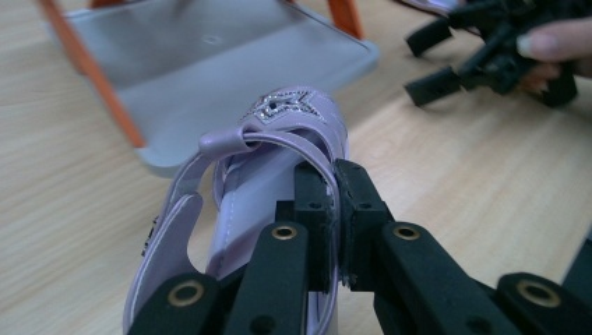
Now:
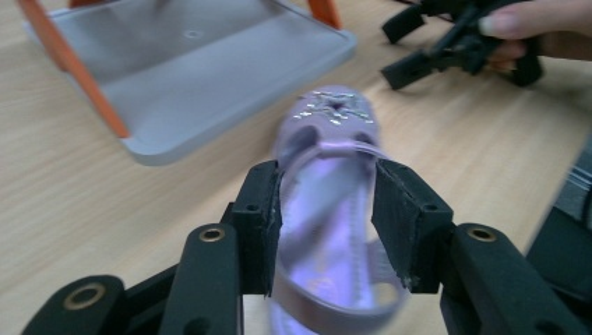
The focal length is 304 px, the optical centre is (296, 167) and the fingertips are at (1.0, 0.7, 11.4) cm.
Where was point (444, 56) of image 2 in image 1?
[475, 75]
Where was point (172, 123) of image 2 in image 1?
[187, 133]
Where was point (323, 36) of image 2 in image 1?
[344, 46]
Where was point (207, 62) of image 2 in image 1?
[224, 69]
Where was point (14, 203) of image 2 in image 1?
[26, 211]
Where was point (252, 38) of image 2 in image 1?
[271, 45]
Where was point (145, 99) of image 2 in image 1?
[162, 107]
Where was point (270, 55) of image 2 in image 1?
[289, 64]
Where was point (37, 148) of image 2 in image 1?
[51, 154]
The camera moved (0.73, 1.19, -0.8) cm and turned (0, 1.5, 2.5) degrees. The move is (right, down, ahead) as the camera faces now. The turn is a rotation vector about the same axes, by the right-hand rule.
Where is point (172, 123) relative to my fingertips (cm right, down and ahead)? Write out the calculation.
In image 1: (187, 133)
Lens distortion: small
Corrected for the turn = (187, 133) rotated by (0, -1.5, -2.5) degrees = (177, 138)
Parallax in y = 138 - 123 = 15 px
Pixels from centre = 138 - 167 = -29 px
Depth = (focal length × move down - pixels from centre × move ahead) / parallax = (304 × 1.19 - (-29) × (-0.8)) / 15 = (361.76 - 23.2) / 15 = 338.56 / 15 = 22.6 cm
Right of the camera = (x - centre x) × depth / focal length = (172 - 296) × 22.6 / 304 = -9.2 cm
Down from the camera = (y - centre y) × depth / focal length = (123 - 167) × 22.6 / 304 = -3.3 cm
From the fingertips = (right, down, depth) - fingertips = (-9.2, -3.3, 22.6) - (1.0, 0.7, 11.4) = (-10.2, -4.0, 11.2) cm
Between the fingers? no
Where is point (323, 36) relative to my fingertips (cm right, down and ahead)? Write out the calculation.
In image 1: (344, 46)
Lens distortion: small
Corrected for the turn = (344, 46) rotated by (0, -1.5, -2.5) degrees = (331, 45)
Parallax in y = 45 - 36 = 9 px, too small to triangulate
Depth by eye ≈ 31.4 cm
Right of the camera = (x - centre x) × depth / focal length = (323 - 296) × 31.4 / 304 = 2.8 cm
Down from the camera = (y - centre y) × depth / focal length = (36 - 167) × 31.4 / 304 = -13.5 cm
From the fingertips = (right, down, depth) - fingertips = (2.8, -13.5, 31.4) - (1.0, 0.7, 11.4) = (1.8, -14.2, 20.0) cm
Between the fingers? no
